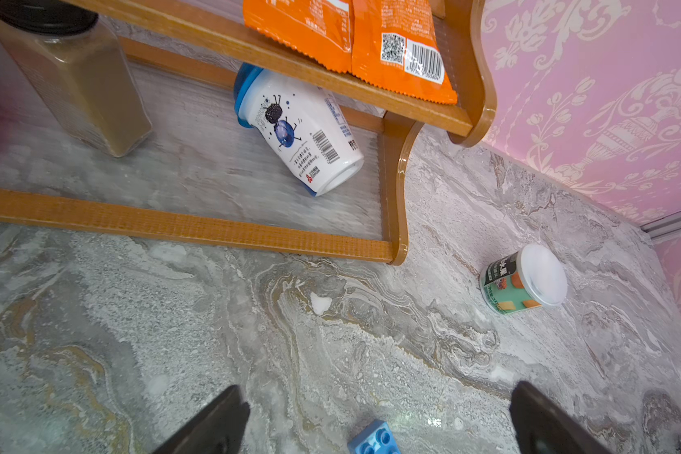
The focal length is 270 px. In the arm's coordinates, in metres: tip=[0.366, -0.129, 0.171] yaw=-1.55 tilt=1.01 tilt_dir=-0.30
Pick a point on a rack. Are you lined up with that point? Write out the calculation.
Rack: at (183, 21)
Where the gripper would land if lowered straight down: (292, 391)
Error right in the image ≈ -0.097 m
Error up in the image ≈ 0.144 m
Image right, in the arm's axes = (cos(yaw), sin(yaw)) = (cos(-1.55), sin(-1.55)) = (0.021, -1.000)
Image up, in the arm's axes = (-sin(yaw), cos(yaw)) = (1.000, 0.021)
Move = error right × image right + error up × image up = -0.097 × (0.021, -1.000) + 0.144 × (1.000, 0.021) = (0.142, 0.100) m
Goal = tip + move = (0.366, -0.129) + (0.142, 0.100) = (0.508, -0.029) m
Distance to move = √(0.142² + 0.100²) = 0.174 m
Lined up (within 0.02 m)? 0.174 ≥ 0.02, so no
